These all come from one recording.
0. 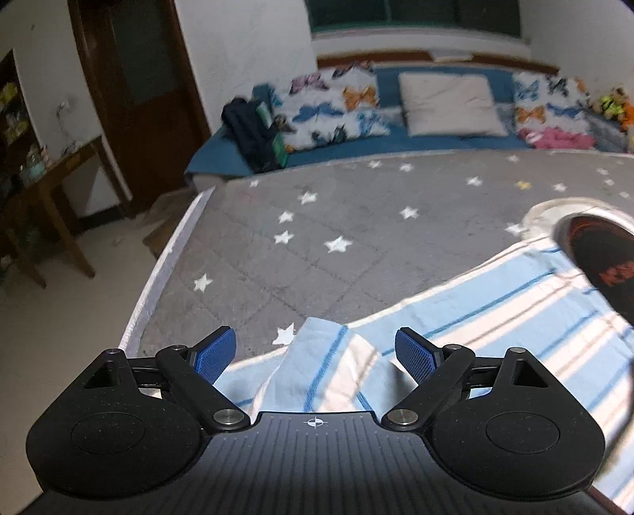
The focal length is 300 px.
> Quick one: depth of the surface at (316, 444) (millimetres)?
It's roughly 54 mm from the lens.
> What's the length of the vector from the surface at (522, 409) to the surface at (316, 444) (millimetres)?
I get 51 mm.
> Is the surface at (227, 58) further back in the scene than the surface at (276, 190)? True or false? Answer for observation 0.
true
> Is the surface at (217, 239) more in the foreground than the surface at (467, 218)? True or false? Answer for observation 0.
false
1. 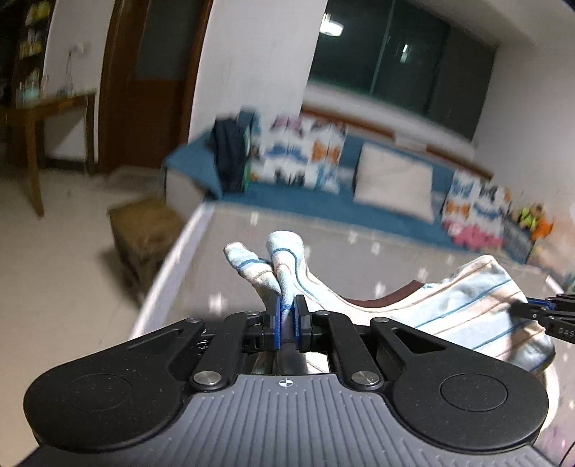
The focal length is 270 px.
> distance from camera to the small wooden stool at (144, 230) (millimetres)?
I'd estimate 842 mm.
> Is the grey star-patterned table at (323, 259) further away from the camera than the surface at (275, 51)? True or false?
false
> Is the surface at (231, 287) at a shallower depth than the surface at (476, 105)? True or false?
true
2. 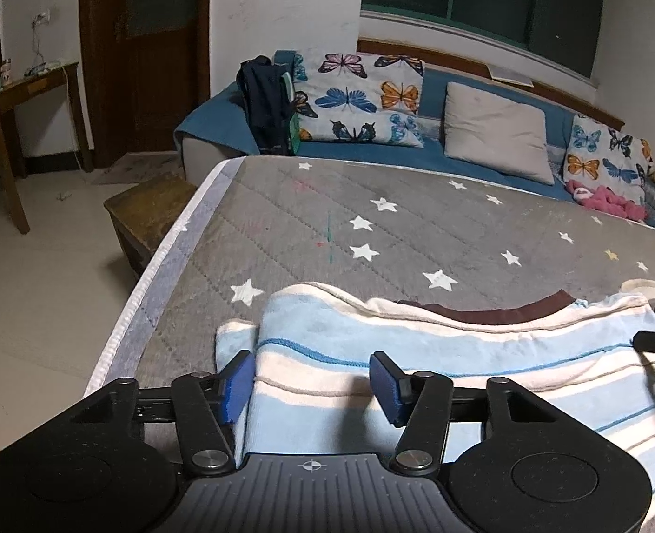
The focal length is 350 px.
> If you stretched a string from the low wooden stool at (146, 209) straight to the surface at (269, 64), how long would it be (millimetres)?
Approximately 670 mm.
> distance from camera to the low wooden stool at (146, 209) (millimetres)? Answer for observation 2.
Maybe 817 mm.
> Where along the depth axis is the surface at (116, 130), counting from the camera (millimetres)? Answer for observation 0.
Looks like 1707 mm.
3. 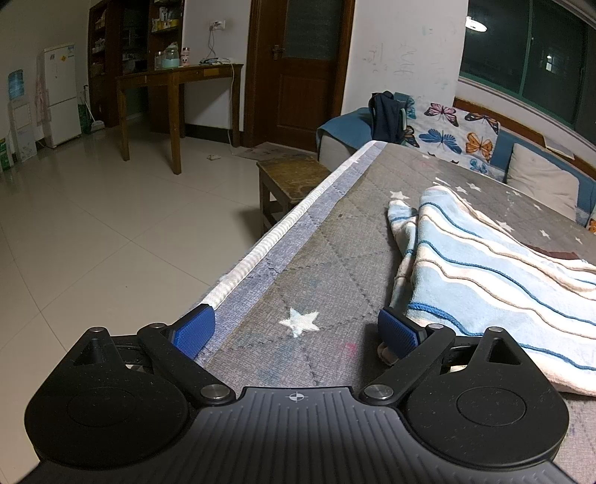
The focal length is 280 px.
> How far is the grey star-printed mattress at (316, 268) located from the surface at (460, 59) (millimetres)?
Just about 1955 mm.
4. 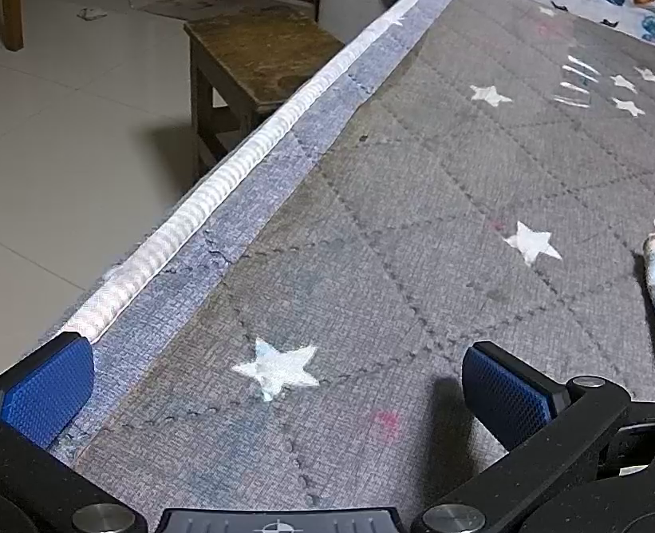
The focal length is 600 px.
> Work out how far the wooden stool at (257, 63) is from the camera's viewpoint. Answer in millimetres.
907 mm, roughly.
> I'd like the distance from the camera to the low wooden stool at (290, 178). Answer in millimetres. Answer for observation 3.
I'd estimate 952 mm.
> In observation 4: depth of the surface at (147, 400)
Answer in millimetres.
Approximately 147 mm.
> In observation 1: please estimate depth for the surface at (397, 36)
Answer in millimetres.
The depth is 1883 mm.
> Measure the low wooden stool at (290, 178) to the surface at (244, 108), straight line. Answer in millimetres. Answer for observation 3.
I'd say 1595 mm.
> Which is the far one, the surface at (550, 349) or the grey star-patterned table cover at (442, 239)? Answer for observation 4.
The grey star-patterned table cover at (442, 239) lies farther out.
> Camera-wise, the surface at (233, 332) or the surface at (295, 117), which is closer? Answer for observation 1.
It looks like the surface at (233, 332) is nearer.
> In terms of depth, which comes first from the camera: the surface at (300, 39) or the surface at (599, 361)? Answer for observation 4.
The surface at (599, 361) is nearer the lens.
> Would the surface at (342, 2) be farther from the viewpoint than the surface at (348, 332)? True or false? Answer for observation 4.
true
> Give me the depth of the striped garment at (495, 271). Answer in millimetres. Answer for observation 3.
Close to 174 mm.
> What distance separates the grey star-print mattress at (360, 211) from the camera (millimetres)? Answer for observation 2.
The camera is 351 mm from the grey star-print mattress at (360, 211).
